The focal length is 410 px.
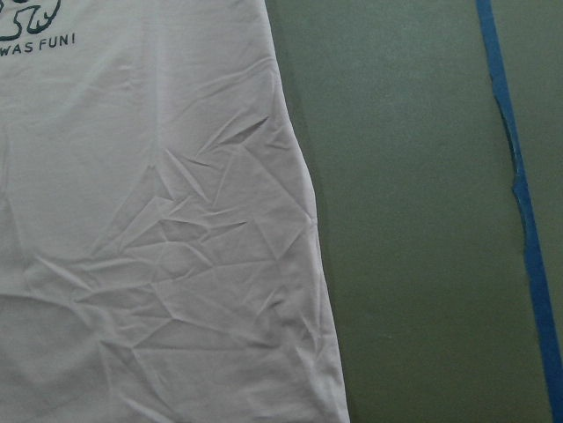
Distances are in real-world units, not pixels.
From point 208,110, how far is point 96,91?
94 mm

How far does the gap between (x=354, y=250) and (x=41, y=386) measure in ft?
0.725

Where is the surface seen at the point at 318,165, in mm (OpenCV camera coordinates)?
(25, -31, 277)

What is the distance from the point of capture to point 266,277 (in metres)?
0.260

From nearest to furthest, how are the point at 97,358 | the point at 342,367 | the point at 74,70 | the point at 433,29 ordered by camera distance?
the point at 342,367 < the point at 97,358 < the point at 433,29 < the point at 74,70

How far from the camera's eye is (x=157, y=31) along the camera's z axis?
0.326 m

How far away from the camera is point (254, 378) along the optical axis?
0.805 feet

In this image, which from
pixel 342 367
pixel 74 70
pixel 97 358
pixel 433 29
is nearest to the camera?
pixel 342 367

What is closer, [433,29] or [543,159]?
[543,159]

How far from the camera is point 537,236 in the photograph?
0.244 metres

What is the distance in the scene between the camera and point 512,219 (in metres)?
0.249

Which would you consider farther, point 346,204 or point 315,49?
point 315,49

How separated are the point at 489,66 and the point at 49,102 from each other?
1.079ft

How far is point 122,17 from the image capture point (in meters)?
0.334

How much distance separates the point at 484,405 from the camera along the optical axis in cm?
22.5

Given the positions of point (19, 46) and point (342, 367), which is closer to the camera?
point (342, 367)

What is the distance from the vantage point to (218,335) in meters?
0.256

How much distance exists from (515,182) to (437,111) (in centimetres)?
6.7

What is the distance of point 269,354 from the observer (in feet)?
0.812

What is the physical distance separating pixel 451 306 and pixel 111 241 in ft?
0.741

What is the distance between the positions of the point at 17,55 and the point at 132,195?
0.554 ft

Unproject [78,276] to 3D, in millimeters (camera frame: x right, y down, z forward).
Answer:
(-140, 45, 279)

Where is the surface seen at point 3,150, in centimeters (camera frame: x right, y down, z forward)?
(-21.1, -4.5, 30.5)
